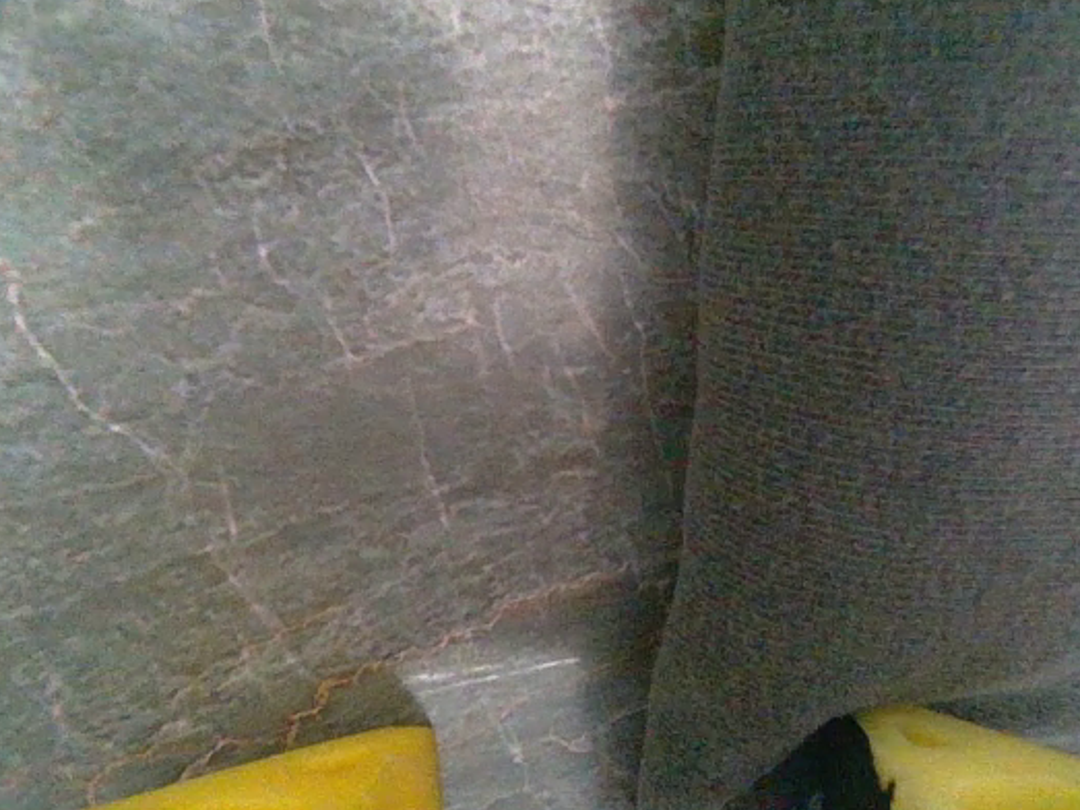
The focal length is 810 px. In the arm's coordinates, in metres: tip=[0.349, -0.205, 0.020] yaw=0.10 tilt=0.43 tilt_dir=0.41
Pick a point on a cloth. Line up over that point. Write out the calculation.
Cloth: pixel (986, 484)
Spot straight below the gripper: (601, 697)
Error right in the image ~ 0.029 m
Error up in the image ~ 0.032 m
Image right, in the arm's axes = (cos(yaw), sin(yaw)) = (cos(0.10), sin(0.10)) = (0.995, 0.100)
Image up, in the arm's axes = (-sin(yaw), cos(yaw)) = (-0.100, 0.995)
Move = error right * image right + error up * image up = 0.029 * (0.995, 0.100) + 0.032 * (-0.100, 0.995) = (0.026, 0.035) m
Target = tip + move = (0.349, -0.205) + (0.026, 0.035) = (0.375, -0.170) m
Length of the move = sqrt(0.026**2 + 0.035**2) = 0.044 m
Lined up to begin with (within 0.02 m)? 0.044 >= 0.02, so no
